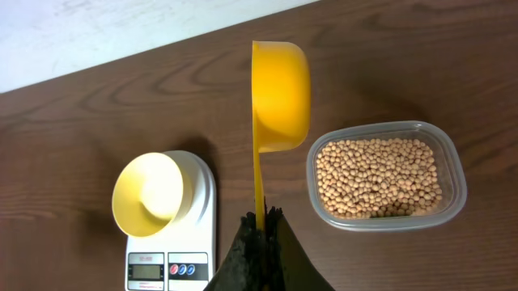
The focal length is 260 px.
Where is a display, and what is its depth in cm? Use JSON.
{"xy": [144, 271], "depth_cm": 40.1}
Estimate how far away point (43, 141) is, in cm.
59.7
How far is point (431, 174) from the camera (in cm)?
30.9
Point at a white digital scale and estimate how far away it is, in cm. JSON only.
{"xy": [171, 257], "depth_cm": 39.2}
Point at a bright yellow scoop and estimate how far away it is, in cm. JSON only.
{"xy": [281, 88], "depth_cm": 10.6}
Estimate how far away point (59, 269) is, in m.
0.471
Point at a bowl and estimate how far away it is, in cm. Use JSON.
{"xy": [403, 129], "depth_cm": 30.5}
